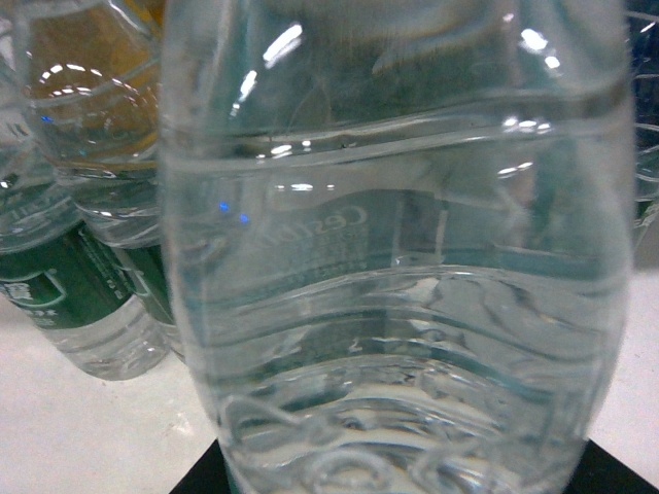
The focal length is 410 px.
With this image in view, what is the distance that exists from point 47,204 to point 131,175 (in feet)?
0.140

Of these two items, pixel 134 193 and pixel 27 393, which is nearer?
pixel 134 193

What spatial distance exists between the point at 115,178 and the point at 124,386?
0.515 ft

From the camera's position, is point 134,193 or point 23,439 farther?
point 23,439

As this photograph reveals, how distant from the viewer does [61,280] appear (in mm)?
194

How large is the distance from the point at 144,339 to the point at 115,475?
7.4 centimetres

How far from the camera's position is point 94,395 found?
0.258 m

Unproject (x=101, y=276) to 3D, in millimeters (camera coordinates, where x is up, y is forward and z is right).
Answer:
(-9, 203, -118)

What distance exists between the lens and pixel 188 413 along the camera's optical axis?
9.59 inches

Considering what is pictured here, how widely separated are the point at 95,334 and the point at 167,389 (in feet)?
0.185

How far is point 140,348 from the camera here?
0.249m

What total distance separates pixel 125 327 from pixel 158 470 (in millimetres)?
80

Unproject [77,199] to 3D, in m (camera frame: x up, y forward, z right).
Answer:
(0.025, 0.171, -0.109)

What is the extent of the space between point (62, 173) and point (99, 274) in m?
0.056

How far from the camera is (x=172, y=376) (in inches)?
10.33

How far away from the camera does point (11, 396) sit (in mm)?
263

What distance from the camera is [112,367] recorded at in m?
0.256

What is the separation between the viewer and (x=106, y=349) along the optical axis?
0.241 metres

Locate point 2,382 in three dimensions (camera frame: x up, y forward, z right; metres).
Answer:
(-0.083, 0.271, -0.222)

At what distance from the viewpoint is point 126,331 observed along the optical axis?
0.773 ft
